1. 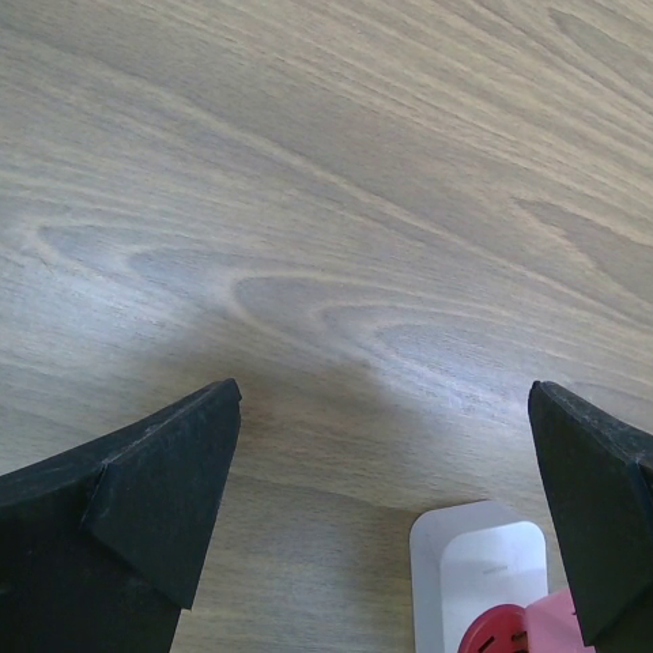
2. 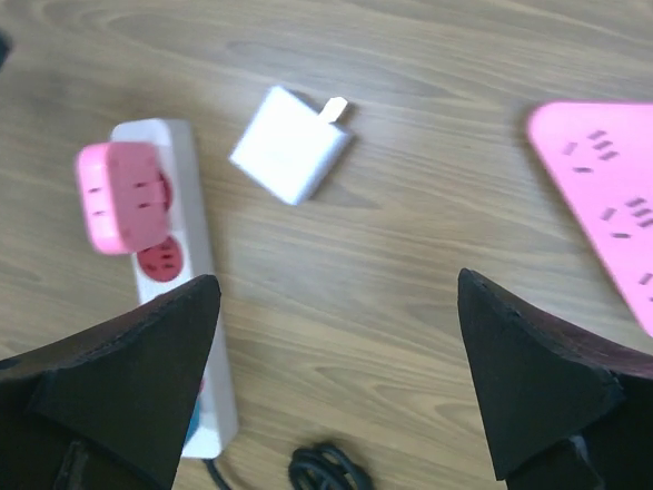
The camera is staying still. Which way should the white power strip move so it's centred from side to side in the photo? right
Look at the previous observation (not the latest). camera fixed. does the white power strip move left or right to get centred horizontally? left
